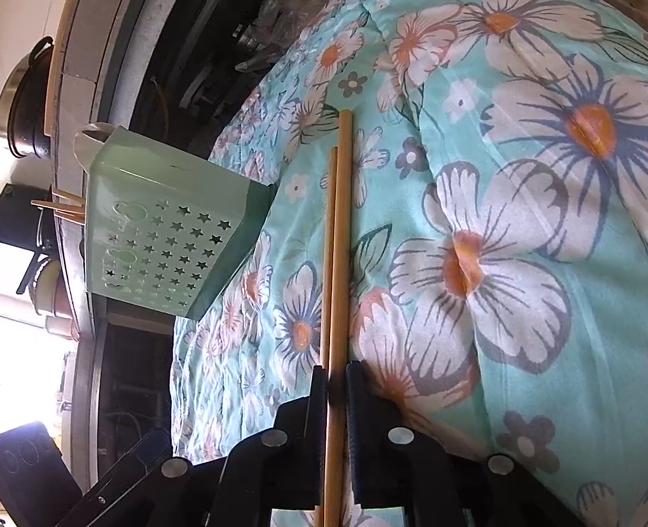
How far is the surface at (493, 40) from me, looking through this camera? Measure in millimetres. 82mm
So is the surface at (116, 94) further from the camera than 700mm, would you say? no
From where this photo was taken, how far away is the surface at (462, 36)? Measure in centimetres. 9.5cm
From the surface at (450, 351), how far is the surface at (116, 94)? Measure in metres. 0.480m
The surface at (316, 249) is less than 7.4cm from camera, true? no
